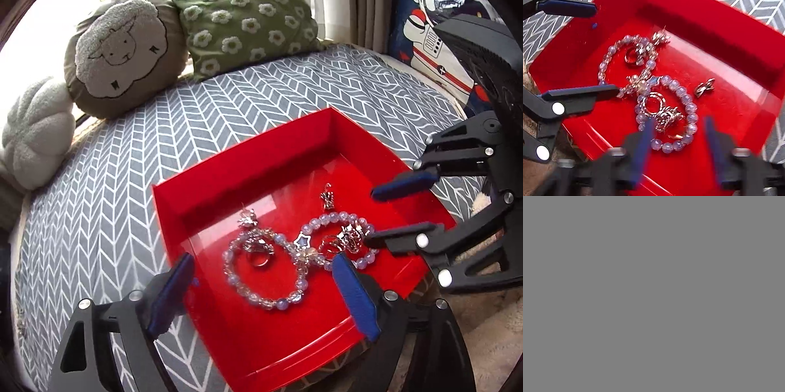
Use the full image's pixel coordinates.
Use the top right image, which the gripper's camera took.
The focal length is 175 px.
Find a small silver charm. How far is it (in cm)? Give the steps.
Position in the image: (704, 87)
Opposite edges: (694, 94), (714, 83)
Apparent size = √((714 − 694)² + (94 − 83)²) = 23 px
True size ≈ 2.2 cm
Depth = focal length × true size ÷ apparent size = 175 × 2.2 ÷ 23 = 16.7 cm
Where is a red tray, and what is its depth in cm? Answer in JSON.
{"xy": [735, 27], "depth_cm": 16.7}
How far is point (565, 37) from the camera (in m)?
0.150
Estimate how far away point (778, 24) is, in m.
0.210
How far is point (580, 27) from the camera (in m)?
0.160
